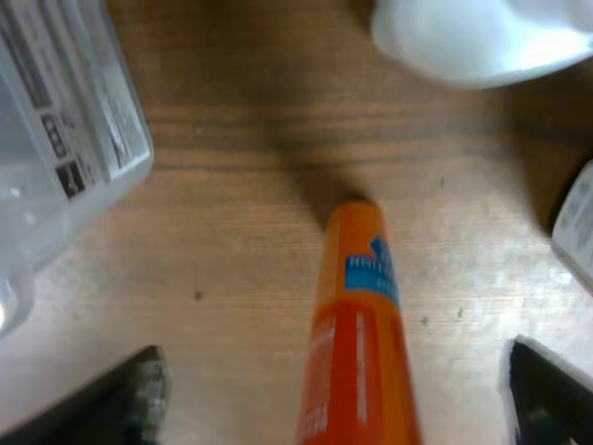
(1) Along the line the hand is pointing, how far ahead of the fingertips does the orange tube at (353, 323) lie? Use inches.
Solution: approximately 0.4 inches
